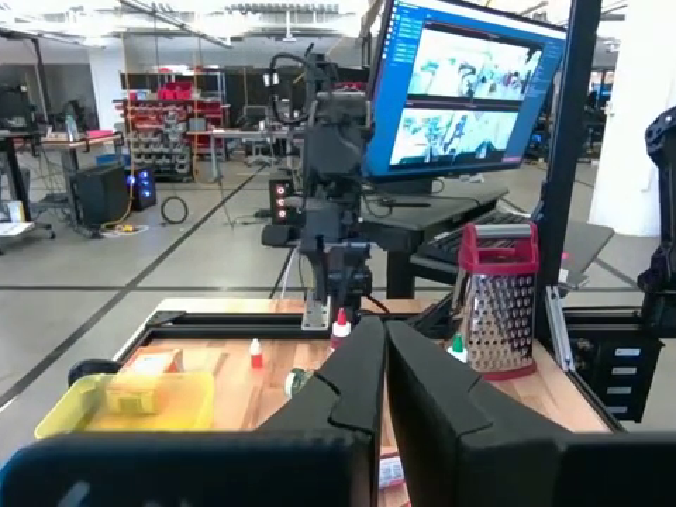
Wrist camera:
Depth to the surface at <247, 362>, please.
roughly 657 mm
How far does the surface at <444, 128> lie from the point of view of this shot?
roughly 1013 mm
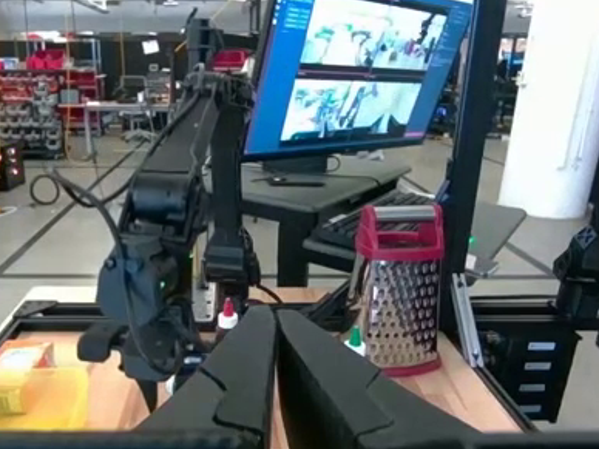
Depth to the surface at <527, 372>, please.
roughly 851 mm
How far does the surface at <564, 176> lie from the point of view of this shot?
roughly 3534 mm
